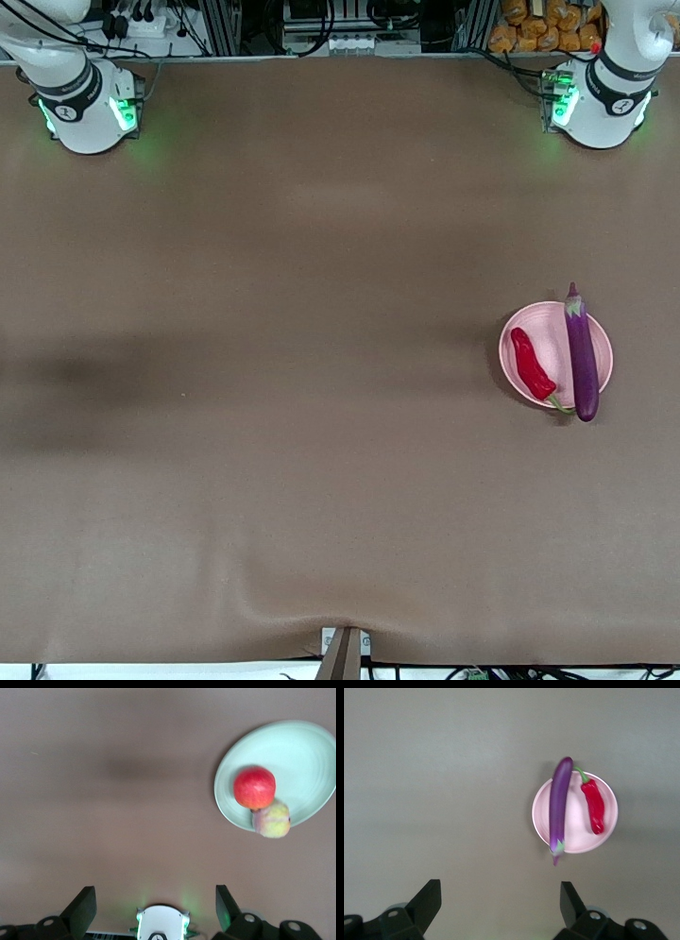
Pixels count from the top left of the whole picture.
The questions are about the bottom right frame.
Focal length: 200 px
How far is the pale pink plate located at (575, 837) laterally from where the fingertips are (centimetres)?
Looks like 16.6 centimetres right.

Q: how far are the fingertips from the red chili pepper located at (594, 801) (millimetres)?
roughly 363 millimetres

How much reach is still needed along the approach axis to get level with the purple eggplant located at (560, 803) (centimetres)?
I'd say 28.7 centimetres.

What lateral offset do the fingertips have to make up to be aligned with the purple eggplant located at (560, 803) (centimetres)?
Probably 11.1 centimetres right.

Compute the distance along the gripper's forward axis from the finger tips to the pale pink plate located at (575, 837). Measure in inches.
The pale pink plate located at (575, 837) is 13.8 inches ahead.

